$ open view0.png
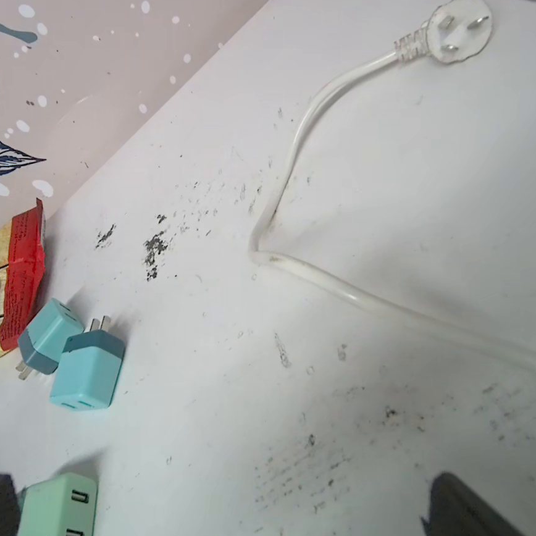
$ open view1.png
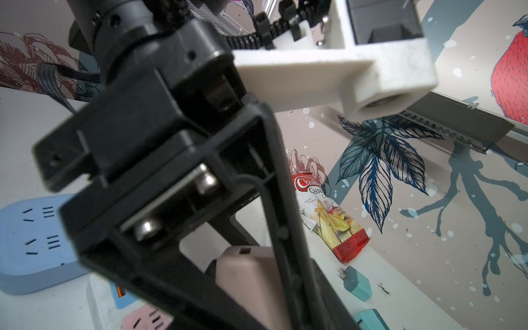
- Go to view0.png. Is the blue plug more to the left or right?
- left
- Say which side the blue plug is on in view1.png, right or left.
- right
